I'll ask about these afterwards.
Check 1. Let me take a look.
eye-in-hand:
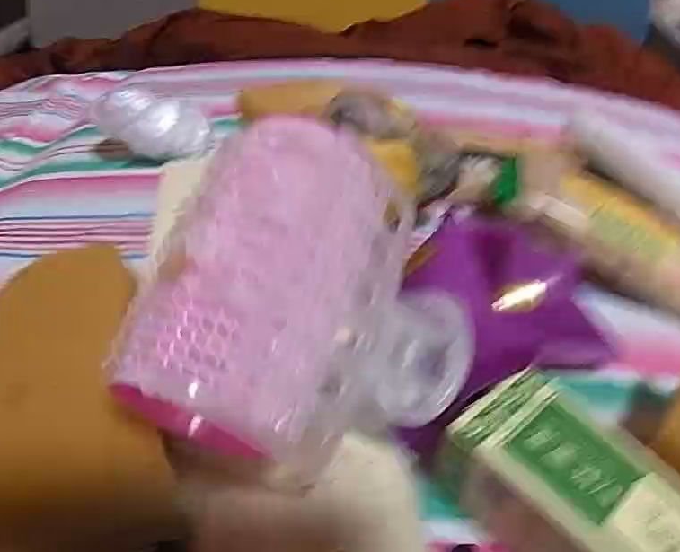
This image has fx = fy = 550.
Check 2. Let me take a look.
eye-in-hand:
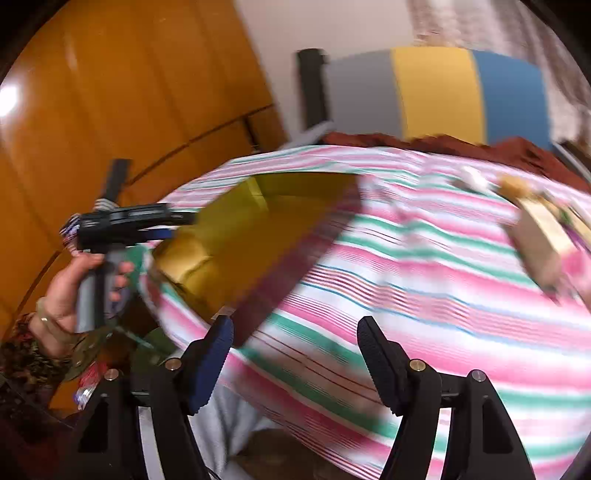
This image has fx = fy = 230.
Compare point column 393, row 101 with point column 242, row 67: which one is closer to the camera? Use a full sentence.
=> Between point column 393, row 101 and point column 242, row 67, the one that comes first in depth is point column 393, row 101.
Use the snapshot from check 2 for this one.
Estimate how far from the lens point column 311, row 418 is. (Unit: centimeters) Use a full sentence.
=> The estimated depth of point column 311, row 418 from the camera is 15.5 centimeters.
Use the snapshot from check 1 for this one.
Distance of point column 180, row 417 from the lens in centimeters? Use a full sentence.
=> Point column 180, row 417 appears at a camera distance of 8.9 centimeters.
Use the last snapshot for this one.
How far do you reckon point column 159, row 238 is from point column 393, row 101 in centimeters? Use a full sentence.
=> Point column 159, row 238 and point column 393, row 101 sit about 103.0 centimeters from each other.
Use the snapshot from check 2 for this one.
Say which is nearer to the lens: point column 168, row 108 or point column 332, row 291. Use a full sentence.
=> Depth-wise, of point column 168, row 108 and point column 332, row 291, the nearer is point column 332, row 291.
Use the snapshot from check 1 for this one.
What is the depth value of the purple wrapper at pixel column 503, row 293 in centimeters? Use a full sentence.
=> The distance from the camera to the purple wrapper at pixel column 503, row 293 is 16.8 centimeters.
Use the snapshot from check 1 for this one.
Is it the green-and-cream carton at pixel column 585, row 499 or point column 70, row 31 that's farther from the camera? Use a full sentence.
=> Of the green-and-cream carton at pixel column 585, row 499 and point column 70, row 31, the one sitting further away is point column 70, row 31.
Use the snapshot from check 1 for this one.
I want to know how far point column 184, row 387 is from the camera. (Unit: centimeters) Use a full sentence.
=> The distance between the lens and point column 184, row 387 is 8.8 centimeters.
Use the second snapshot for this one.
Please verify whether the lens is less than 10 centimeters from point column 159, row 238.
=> no
